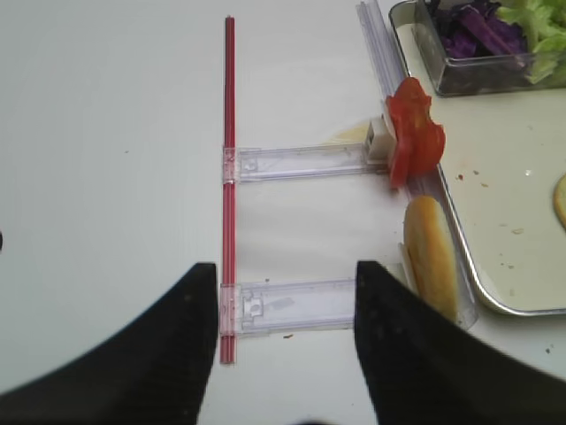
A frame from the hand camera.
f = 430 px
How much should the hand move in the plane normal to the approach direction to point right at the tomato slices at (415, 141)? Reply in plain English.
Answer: To line the gripper up with the tomato slices at (415, 141) in its own frame, it should move 111 millimetres to the right and 23 millimetres down.
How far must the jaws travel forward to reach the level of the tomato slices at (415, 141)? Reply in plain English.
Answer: The forward offset of the tomato slices at (415, 141) from the gripper's fingertips along the approach axis is 248 millimetres.
